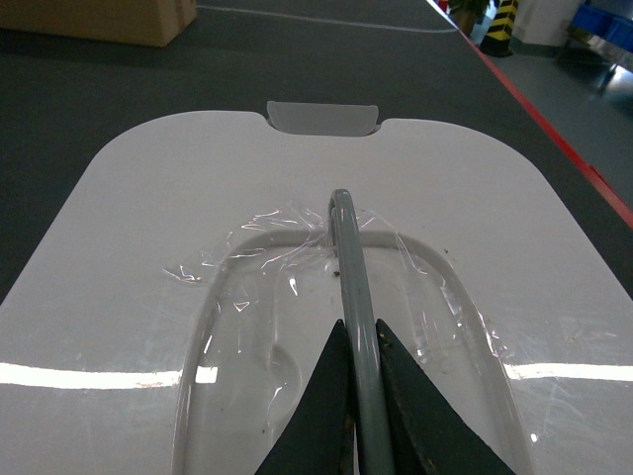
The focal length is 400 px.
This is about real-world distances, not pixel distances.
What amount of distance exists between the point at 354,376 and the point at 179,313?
0.073m

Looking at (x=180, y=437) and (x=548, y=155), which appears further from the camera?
(x=548, y=155)

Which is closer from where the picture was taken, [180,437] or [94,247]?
[180,437]

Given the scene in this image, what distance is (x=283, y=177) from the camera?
0.599ft

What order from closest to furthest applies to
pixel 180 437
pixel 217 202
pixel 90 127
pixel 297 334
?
pixel 180 437 < pixel 297 334 < pixel 217 202 < pixel 90 127

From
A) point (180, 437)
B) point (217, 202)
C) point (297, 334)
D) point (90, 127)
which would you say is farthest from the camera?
point (90, 127)

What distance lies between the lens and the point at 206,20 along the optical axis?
1.060 meters

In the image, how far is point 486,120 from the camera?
773 mm

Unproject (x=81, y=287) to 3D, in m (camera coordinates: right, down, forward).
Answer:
(-0.082, 0.014, 0.135)

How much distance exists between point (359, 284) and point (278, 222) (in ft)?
0.233

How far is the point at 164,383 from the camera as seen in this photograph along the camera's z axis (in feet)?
0.375

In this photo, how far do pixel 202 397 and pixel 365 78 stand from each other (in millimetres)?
872

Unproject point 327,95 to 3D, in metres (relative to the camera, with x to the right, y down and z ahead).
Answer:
(0.006, -0.299, 0.785)

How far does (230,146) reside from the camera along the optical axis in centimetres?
19.5

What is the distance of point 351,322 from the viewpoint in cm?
9.2

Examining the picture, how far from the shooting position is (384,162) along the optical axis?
0.646 feet

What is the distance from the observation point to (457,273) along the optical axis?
15.2 centimetres

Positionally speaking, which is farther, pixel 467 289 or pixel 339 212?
pixel 467 289

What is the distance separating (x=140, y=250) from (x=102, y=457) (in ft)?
0.234

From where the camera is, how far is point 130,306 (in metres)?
0.131

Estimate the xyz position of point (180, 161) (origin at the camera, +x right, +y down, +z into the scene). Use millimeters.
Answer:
(-67, -40, 186)

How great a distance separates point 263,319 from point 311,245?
0.036 metres
